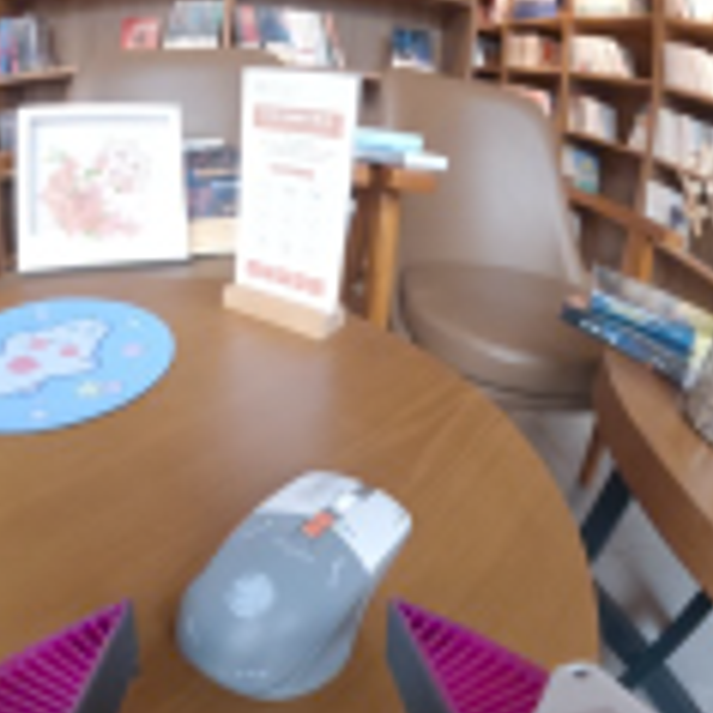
> distance from camera to the spot at (x=667, y=148)?
1) 3.405 meters 2) 1.930 meters
2) 1.930 meters
> If I'm looking through this camera, how far away is the spot at (x=486, y=51)?
1) 11.097 meters 2) 3.739 meters 3) 19.117 meters 4) 6.441 meters
2) 3.739 meters
> Say the depth of the spot at (x=395, y=540).
1) 0.229 meters 2) 0.376 meters
1) 0.229 meters
> Along the viewing direction, how far away is the spot at (x=15, y=558)?
1) 0.363 meters 2) 0.197 meters
2) 0.197 meters
> what depth is the spot at (x=589, y=21) at
1) 2.217 meters 2) 1.201 meters
1) 2.217 meters
